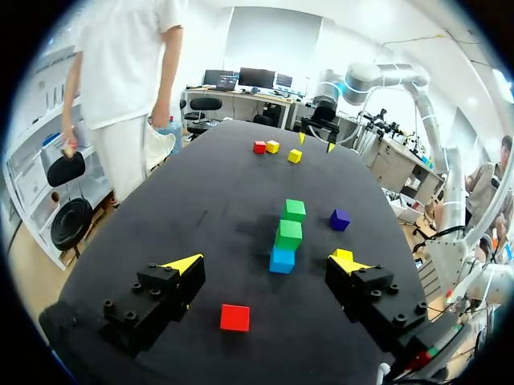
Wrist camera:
**To shift a zoomed-in viewing window from the red cube @ (234,316) over to the purple cube @ (340,220), would the window move left or right?**
Right.

**If someone wrongly assumed the purple cube @ (340,220) and the red cube @ (234,316) were equally far from the camera, would they overestimate or underestimate how big the red cube @ (234,316) is compared with the purple cube @ (340,220)?**
Overestimate.

**If a depth cutoff kept only the closer of the yellow cube @ (271,146) and the red cube @ (234,316), would the yellow cube @ (271,146) be kept?**
No.

**When a scanner sweeps this picture from top to bottom, does it reach the red cube @ (234,316) later than the purple cube @ (340,220)?**
Yes.

